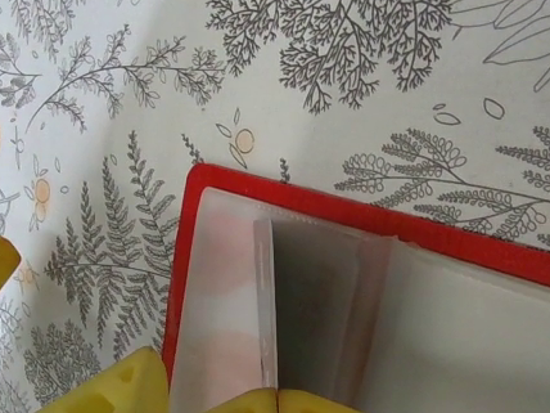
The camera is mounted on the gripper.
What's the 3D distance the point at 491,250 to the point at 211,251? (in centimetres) 8.2
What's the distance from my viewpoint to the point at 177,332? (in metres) 0.169
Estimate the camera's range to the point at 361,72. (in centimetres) 13.0
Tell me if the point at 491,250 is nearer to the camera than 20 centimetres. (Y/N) Y.
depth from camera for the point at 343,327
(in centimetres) 12.8
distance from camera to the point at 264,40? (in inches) 5.9
